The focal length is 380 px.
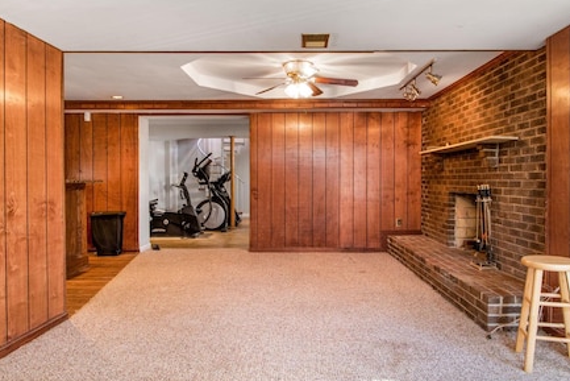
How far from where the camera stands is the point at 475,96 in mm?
4084

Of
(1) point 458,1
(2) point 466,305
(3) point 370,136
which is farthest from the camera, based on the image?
(3) point 370,136

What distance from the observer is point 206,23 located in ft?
8.32

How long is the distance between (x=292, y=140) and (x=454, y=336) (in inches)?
151

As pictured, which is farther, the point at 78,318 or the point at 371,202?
the point at 371,202

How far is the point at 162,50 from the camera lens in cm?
312

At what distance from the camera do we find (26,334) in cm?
268

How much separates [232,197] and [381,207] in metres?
4.05

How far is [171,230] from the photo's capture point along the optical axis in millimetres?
7969

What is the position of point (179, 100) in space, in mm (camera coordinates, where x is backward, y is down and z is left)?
(-5409, -1281, 1498)

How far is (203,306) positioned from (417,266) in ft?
8.09

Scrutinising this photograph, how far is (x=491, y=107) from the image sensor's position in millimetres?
3756

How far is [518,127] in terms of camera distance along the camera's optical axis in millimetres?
3299

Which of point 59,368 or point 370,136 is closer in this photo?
point 59,368

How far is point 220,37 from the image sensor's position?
9.17ft

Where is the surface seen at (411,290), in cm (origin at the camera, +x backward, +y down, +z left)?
(-381, 102, -129)

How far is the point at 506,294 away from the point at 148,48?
3381 millimetres

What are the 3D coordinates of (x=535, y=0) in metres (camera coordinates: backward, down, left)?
(-2.19, -1.13, -1.49)

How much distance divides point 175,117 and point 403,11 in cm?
473

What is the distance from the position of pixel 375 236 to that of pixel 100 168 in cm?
451

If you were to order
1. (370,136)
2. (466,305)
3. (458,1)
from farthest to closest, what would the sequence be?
1. (370,136)
2. (466,305)
3. (458,1)

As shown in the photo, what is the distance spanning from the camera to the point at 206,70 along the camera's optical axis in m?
4.43

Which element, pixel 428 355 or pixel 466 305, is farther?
pixel 466 305
